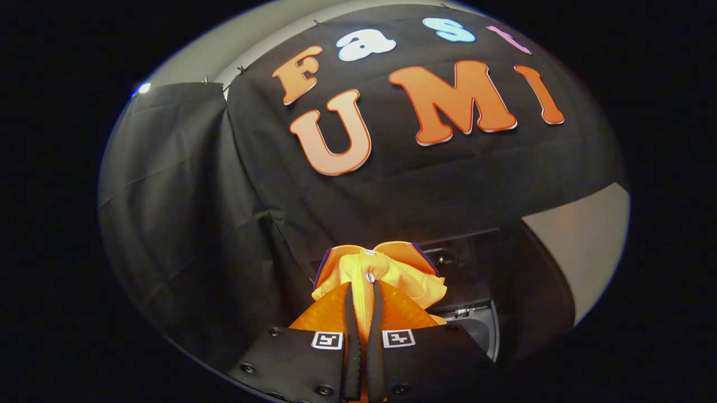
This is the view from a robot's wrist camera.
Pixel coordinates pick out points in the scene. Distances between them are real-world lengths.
Q: distance between point [474, 96] and point [293, 159]? Round it. Spell it out. Eighty centimetres
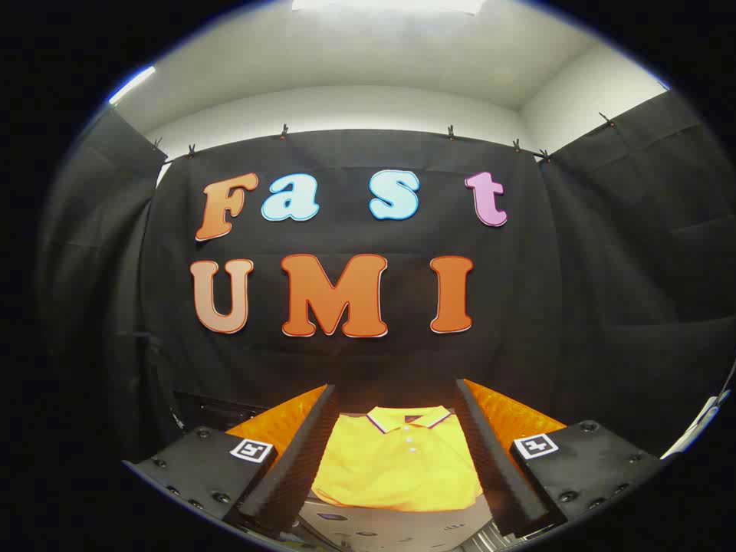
Q: distance between point [553, 336] and the black cloth wall near [589, 307]? Round it. Spell it out. Twenty-six centimetres
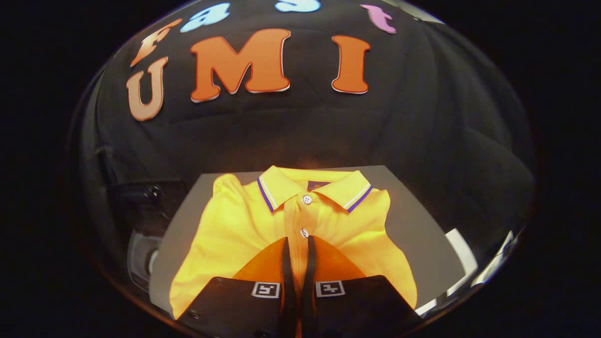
Q: distance between point [332, 54] and point [243, 146]? Round it. Spell it out. Sixty-two centimetres
